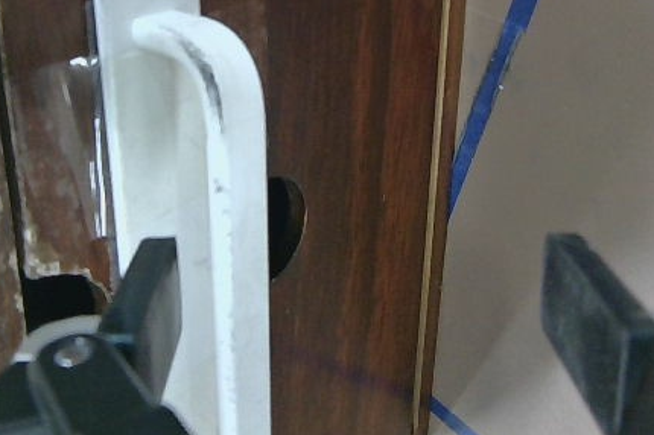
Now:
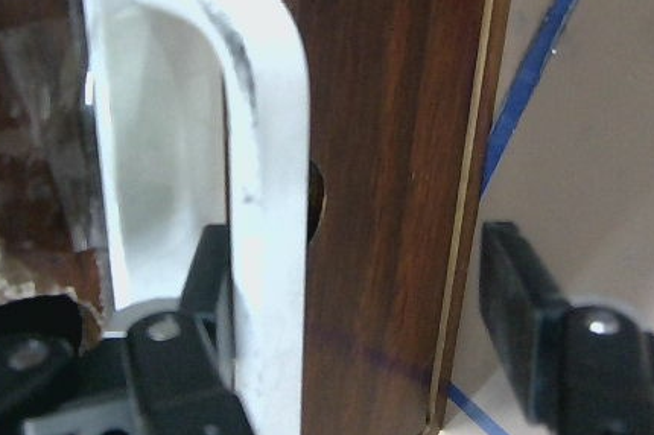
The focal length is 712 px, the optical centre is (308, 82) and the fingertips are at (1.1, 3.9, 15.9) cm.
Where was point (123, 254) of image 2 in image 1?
[128, 244]
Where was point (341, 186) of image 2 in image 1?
[319, 205]
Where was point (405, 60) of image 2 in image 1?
[371, 96]
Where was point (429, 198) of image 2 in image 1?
[400, 218]
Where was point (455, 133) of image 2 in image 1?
[421, 160]
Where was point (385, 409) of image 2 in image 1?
[369, 420]
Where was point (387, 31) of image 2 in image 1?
[353, 71]
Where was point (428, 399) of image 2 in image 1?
[411, 411]
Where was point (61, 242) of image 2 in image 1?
[81, 232]
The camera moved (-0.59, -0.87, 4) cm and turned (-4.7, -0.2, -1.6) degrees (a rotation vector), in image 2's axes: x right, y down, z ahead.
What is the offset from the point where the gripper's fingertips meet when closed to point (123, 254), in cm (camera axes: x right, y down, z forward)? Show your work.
In image 1: (128, 244)
Lens distortion: small
With the camera's turn undone = (128, 244) rotated by (4.7, 0.2, 1.6) degrees = (130, 179)
Shift in y = 179 − 254 = -75 px
Pixels from centre = 179 − 82 = 97 px
Depth = (focal length × move down − pixels from centre × move ahead) ÷ shift = (712 × (-0.87) − 97 × 4) ÷ (-75) = (-619.44 − 388) ÷ (-75) = -1007.44 ÷ (-75) = 13.4 cm
Right of the camera = (x − centre x) × depth ÷ focal length = (123 − 308) × 13.4 ÷ 712 = -3.5 cm
Down from the camera = (y − centre y) × depth ÷ focal length = (254 − 82) × 13.4 ÷ 712 = 3.2 cm
From the fingertips = (right, down, depth) − fingertips = (-3.5, 3.2, 13.4) − (1.1, 3.9, 15.9) = (-4.6, -0.7, -2.5) cm
Between the fingers? maybe
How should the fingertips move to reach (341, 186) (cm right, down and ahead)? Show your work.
In image 1: (319, 205)
Lens distortion: small
With the camera's turn undone = (319, 205) rotated by (4.7, 0.2, 1.6) degrees = (319, 146)
Shift in y = 146 − 186 = -40 px
Pixels from centre = 146 − 82 = 64 px
Depth = (focal length × move down − pixels from centre × move ahead) ÷ shift = (712 × (-0.87) − 64 × 4) ÷ (-40) = (-619.44 − 256) ÷ (-40) = -875.44 ÷ (-40) = 21.9 cm
Right of the camera = (x − centre x) × depth ÷ focal length = (341 − 308) × 21.9 ÷ 712 = 1.0 cm
Down from the camera = (y − centre y) × depth ÷ focal length = (186 − 82) × 21.9 ÷ 712 = 3.2 cm
From the fingertips = (right, down, depth) − fingertips = (1.0, 3.2, 21.9) − (1.1, 3.9, 15.9) = (-0.1, -0.7, 6.0) cm
Between the fingers? no
